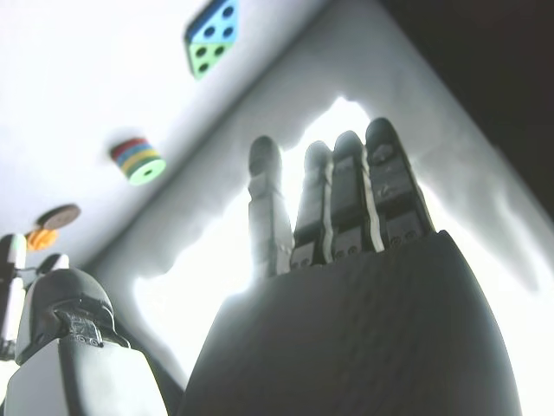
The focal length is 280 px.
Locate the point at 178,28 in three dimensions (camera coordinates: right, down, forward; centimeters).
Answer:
(-9.2, -15.1, 22.2)

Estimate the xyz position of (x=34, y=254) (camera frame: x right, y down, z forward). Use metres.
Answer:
(-0.346, 0.044, 0.370)

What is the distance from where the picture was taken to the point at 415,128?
0.333 metres

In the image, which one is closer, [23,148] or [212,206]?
[23,148]

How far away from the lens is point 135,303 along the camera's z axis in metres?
0.553

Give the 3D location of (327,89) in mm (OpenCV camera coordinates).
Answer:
(39, -166, 359)

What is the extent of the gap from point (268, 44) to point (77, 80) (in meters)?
0.208

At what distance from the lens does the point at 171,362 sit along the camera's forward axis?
21.15 inches

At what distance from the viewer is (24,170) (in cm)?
24.0

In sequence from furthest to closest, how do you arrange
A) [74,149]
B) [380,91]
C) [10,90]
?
[380,91] > [74,149] > [10,90]

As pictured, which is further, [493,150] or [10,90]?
[493,150]

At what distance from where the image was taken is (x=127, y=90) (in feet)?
0.799

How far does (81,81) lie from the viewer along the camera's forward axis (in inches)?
8.06

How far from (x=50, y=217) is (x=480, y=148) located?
49.1 cm

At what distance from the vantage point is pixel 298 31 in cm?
35.1

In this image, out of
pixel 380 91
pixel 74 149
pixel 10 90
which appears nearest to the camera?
pixel 10 90

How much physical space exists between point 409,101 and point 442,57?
57 mm

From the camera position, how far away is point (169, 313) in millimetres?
518

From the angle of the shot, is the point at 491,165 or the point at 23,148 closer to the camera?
the point at 23,148

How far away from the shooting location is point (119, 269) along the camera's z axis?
1.823 feet

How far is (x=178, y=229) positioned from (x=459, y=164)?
1.398 feet

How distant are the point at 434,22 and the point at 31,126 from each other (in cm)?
39.8

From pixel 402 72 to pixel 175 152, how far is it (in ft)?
1.026
